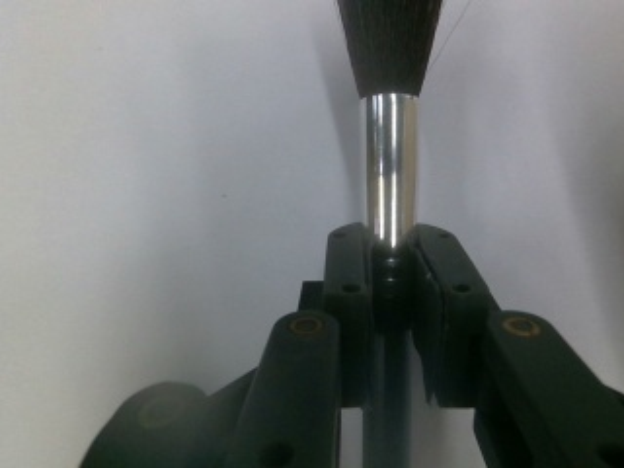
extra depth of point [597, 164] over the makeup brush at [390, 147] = 3.5 centimetres
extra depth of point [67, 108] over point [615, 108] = 2.9 centimetres
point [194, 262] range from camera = 13.7 centimetres
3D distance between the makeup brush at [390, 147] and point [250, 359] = 8.2 centimetres
